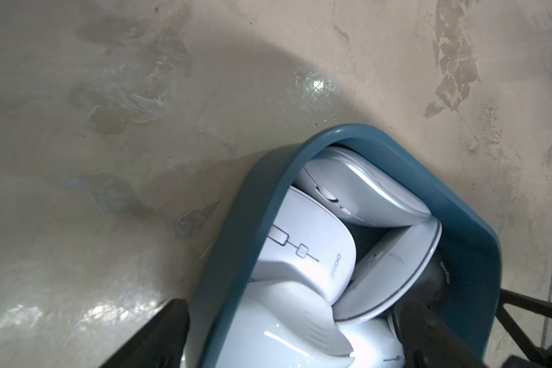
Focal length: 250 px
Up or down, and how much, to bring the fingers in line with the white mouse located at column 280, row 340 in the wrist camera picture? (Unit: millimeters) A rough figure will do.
down 31 mm
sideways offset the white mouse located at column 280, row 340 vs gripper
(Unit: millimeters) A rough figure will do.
left 8 mm
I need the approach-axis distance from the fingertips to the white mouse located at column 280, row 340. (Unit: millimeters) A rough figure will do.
8 mm
